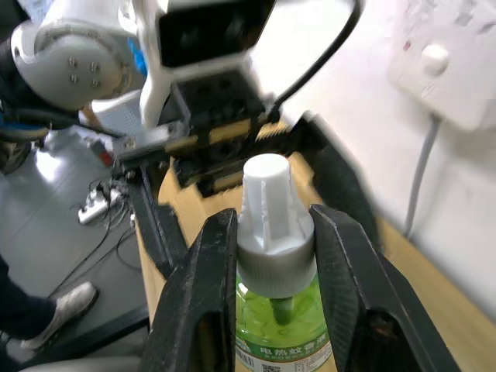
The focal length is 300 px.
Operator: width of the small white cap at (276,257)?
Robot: Approximately 22 mm
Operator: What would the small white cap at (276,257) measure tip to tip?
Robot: Approximately 45 mm
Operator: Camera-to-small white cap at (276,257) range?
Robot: Approximately 86 mm
